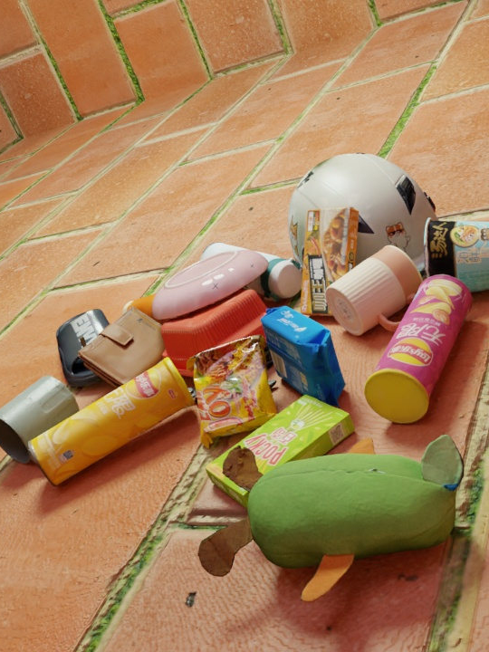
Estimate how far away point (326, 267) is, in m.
1.177
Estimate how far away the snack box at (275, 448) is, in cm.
94.1
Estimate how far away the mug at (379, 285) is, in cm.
111.1
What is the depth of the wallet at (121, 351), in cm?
126.6
